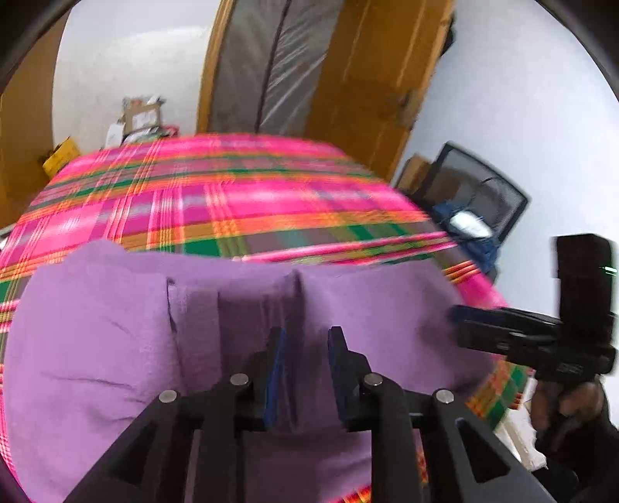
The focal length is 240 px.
- Find out if the surface at (464, 233) is farther than 2 metres from the camera
= no
- Find out if the surface at (342, 156) is farther than 1.1 metres from the camera
= no
- Find out if the surface at (231, 207) is farther than 0.58 metres from the camera
= no
- Find out if the surface at (304, 71) is farther than 2 metres from the camera
= no
- Find out if the surface at (354, 80) is farther than 2 metres from the camera
= no
- Find out if the surface at (199, 396) is farther than 0.2 metres from the camera
= no
- How much distance lies between the surface at (342, 156) and the surface at (304, 71), point to point? Report lengths in metres. Digits only.
= 1.36
